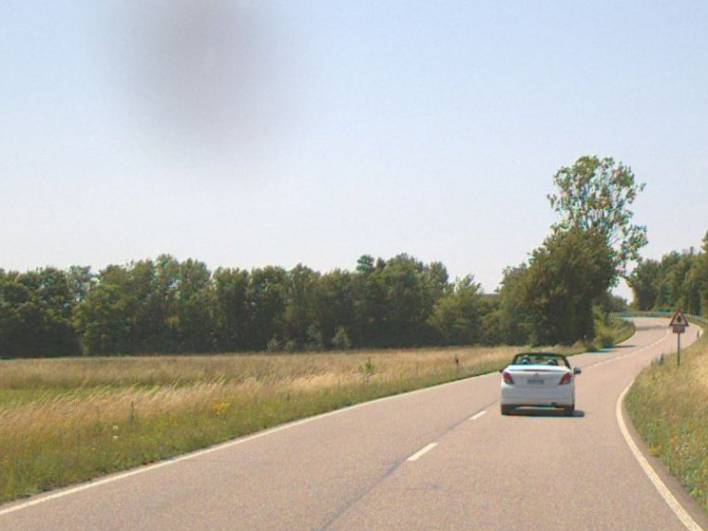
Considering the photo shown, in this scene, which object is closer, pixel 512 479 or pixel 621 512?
pixel 621 512

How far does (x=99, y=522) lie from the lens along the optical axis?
13715 mm

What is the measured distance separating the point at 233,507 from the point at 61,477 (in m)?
3.31

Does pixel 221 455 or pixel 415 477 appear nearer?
pixel 415 477

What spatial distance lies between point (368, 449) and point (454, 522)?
9.43m

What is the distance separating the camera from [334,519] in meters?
14.0

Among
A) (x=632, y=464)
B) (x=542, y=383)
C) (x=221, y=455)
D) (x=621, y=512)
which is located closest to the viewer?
(x=621, y=512)

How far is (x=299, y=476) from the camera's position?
18413 mm

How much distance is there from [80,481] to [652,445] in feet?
31.9

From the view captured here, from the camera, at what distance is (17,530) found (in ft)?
43.1

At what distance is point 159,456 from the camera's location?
69.3ft

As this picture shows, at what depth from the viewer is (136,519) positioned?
550 inches

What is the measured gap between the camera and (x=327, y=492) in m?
16.4

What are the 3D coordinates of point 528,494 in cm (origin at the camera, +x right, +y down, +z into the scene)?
(187, 234, 1627)

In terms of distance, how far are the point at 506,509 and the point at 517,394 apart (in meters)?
19.2

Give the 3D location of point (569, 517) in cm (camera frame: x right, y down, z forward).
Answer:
(200, 223, 1408)

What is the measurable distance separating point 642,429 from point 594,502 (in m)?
12.4

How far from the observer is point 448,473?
18.5 m

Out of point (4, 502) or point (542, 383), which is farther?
point (542, 383)

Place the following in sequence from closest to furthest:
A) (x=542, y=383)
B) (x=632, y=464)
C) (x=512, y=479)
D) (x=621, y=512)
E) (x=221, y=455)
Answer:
(x=621, y=512) → (x=512, y=479) → (x=632, y=464) → (x=221, y=455) → (x=542, y=383)

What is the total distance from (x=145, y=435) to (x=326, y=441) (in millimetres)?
2907

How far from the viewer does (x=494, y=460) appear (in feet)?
68.5

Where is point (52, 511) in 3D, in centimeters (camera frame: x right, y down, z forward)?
(-282, 221, 1457)
